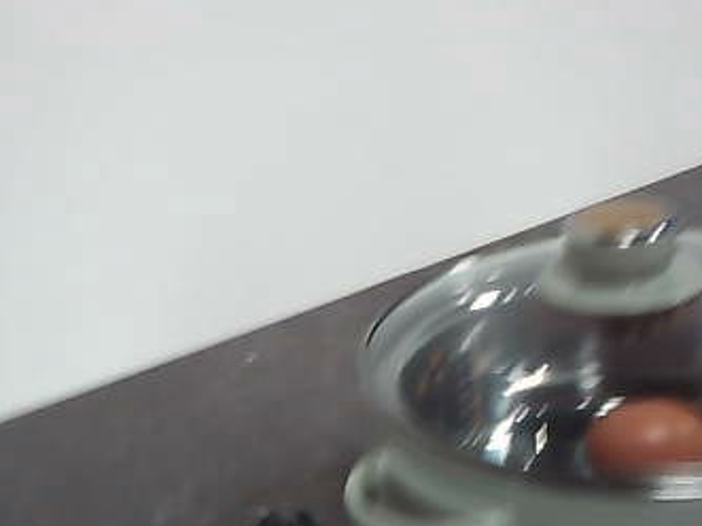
How far into the scene is the spot at [692, 183], counting from the camera? Use inches. Number only.
38.0
Say whether the spot at [134, 399] sits closer to the lens than the egg at [652, 437] does. Write 1 for yes and 0 for no.
0
Looking at this photo, what's the depth of the spot at [223, 230]? Use inches. Number only.
32.3
